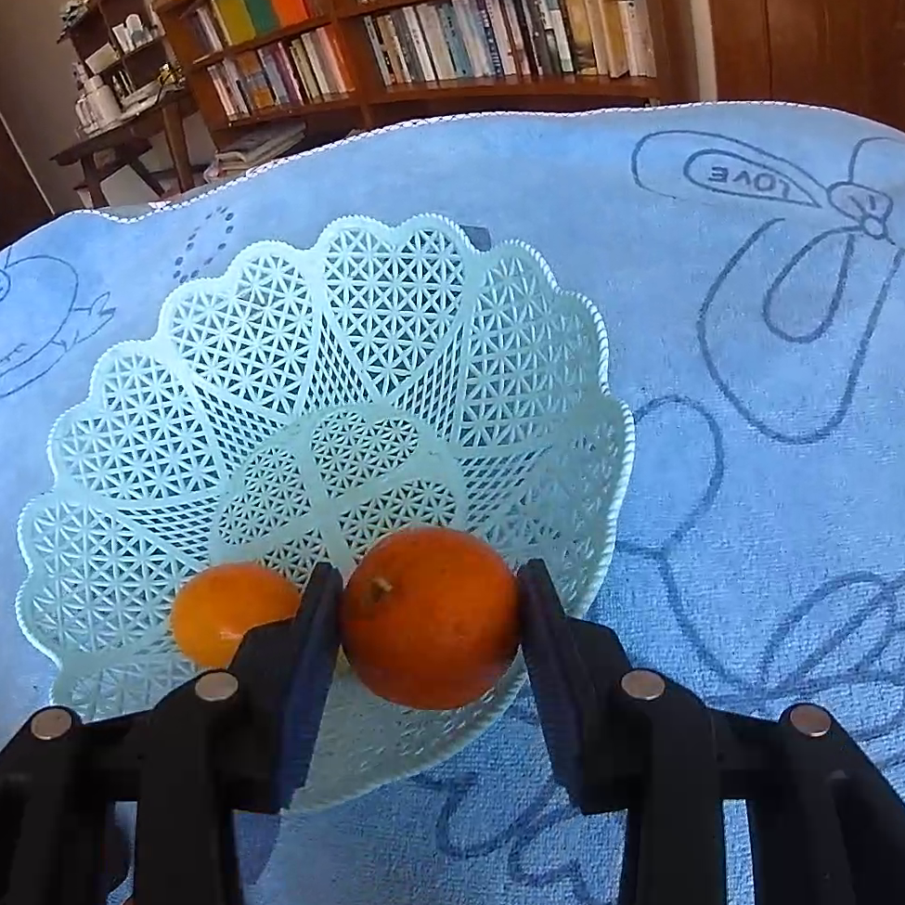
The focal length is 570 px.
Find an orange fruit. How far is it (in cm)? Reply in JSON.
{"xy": [432, 596], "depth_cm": 10.2}
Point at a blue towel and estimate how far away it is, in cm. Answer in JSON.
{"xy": [890, 512], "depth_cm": 14.8}
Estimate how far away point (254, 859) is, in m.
0.135
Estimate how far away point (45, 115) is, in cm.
288.7
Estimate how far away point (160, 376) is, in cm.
23.5
